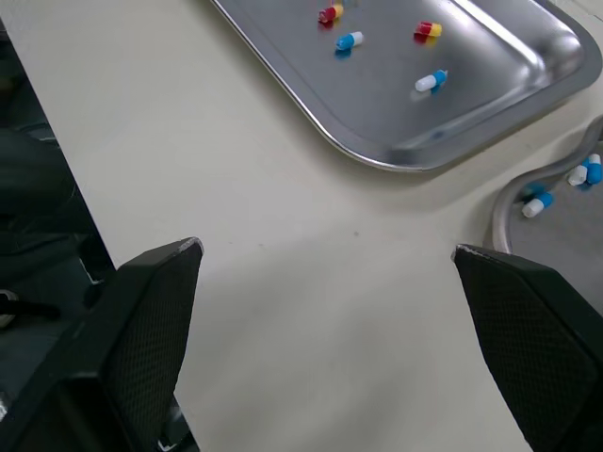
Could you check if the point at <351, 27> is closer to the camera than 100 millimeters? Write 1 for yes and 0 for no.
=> 0
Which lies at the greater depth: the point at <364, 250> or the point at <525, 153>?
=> point at <525, 153>
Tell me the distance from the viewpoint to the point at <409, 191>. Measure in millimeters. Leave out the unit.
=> 193
